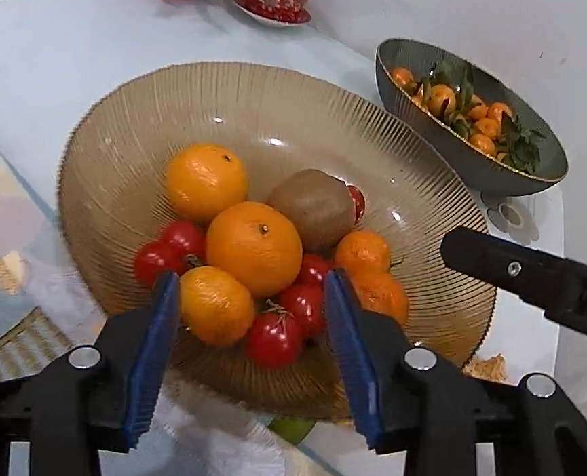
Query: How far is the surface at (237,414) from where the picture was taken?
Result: Along the camera's viewing axis, the surface at (237,414) is 201 millimeters out.
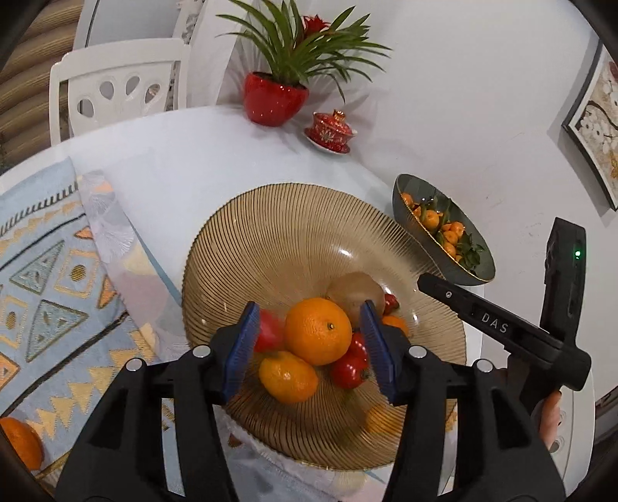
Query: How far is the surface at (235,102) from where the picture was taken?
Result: Along the camera's viewing axis, the surface at (235,102) is 536 millimeters out.
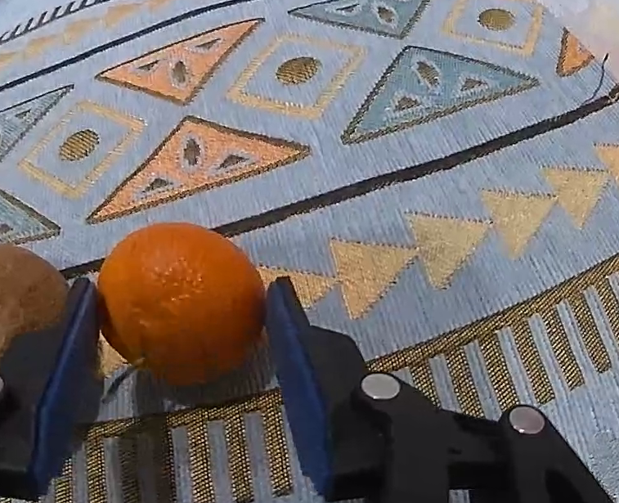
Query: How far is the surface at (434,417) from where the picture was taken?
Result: Along the camera's viewing axis, the surface at (434,417) is 79 millimeters out.
